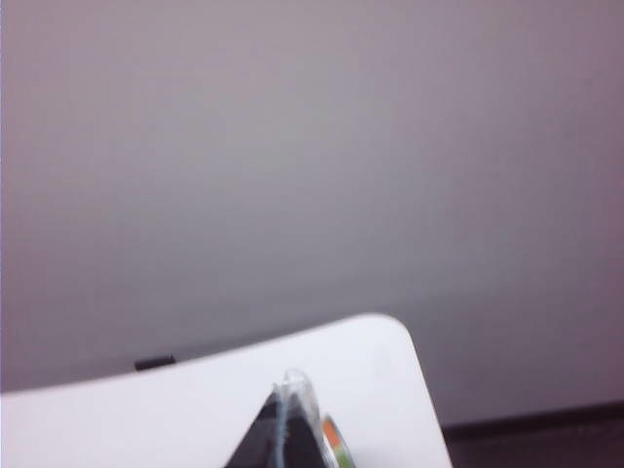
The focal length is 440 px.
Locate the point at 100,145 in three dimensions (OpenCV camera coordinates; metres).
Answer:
(-0.362, -0.145, 0.745)

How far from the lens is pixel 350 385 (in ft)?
1.453

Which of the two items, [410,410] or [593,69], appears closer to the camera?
[410,410]

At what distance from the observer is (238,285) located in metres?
0.888

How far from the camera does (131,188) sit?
30.93 inches

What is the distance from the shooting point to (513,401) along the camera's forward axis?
104.3cm

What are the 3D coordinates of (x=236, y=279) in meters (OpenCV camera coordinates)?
(-0.161, 0.093, 0.881)

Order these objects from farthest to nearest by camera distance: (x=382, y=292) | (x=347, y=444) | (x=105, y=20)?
(x=382, y=292) > (x=105, y=20) > (x=347, y=444)

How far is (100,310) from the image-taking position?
3.003 feet

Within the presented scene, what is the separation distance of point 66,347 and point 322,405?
76.5cm

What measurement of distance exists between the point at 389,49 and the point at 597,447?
3.398 feet

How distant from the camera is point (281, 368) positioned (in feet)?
1.588

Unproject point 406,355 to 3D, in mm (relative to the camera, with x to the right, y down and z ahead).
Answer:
(92, 128, 464)

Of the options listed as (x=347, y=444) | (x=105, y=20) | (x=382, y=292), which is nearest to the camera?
(x=347, y=444)

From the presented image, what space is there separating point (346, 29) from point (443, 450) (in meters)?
0.563

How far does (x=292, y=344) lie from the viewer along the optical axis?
51.0 cm

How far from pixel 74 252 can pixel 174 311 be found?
220 millimetres

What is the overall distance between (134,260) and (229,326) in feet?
0.769

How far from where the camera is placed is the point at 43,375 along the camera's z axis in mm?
997

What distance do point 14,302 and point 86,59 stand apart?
529 millimetres

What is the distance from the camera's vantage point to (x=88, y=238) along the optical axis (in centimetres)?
83.3

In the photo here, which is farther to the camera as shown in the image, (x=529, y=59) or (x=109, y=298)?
(x=109, y=298)
